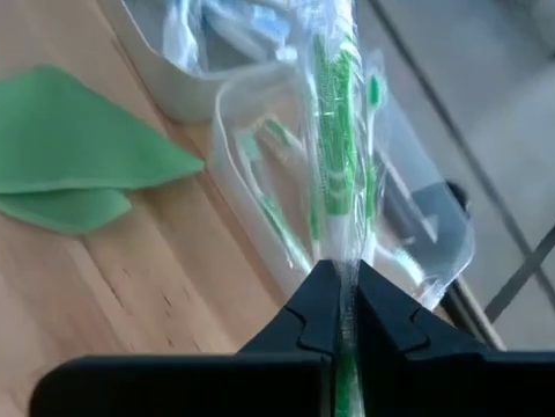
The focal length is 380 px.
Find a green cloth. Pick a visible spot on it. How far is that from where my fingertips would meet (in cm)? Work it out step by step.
Where the fingertips would meet: pixel (345, 271), depth ≈ 10.9 cm
Green cloth: pixel (41, 150), depth ≈ 23.5 cm
Forward = object depth - fingertip depth = 23.5 - 10.9 = 12.6 cm
Right of the fingertips ≈ -18.1 cm
Down from the fingertips ≈ -5.5 cm
Straight-line distance = √(forward² + right² + down²) = √(12.6² + (-18.1)² + (-5.5)²) = 22.7 cm
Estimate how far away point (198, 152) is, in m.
0.298
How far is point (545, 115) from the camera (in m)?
2.295
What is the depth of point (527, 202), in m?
1.981
